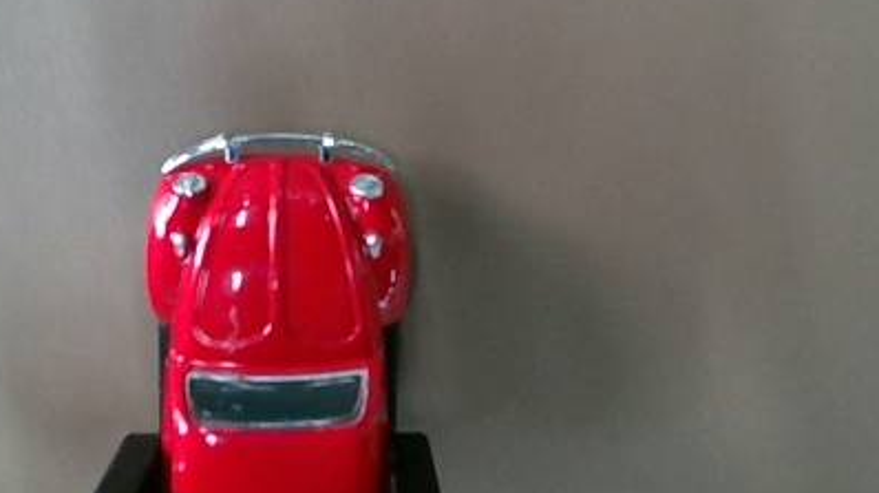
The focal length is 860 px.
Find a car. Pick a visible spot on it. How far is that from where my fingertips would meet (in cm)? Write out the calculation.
Where the fingertips would meet: pixel (273, 479), depth ≈ 16.4 cm
Car: pixel (279, 233), depth ≈ 13.4 cm
Forward = object depth − fingertip depth = 13.4 − 16.4 = -3.0 cm
Right of the fingertips ≈ 0.3 cm
Down from the fingertips ≈ -5.0 cm
Total distance = √(forward² + right² + down²) = √((-3.0)² + 0.3² + (-5.0)²) = 5.8 cm
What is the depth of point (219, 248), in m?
0.13
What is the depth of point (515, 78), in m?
0.16
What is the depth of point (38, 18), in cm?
15.6
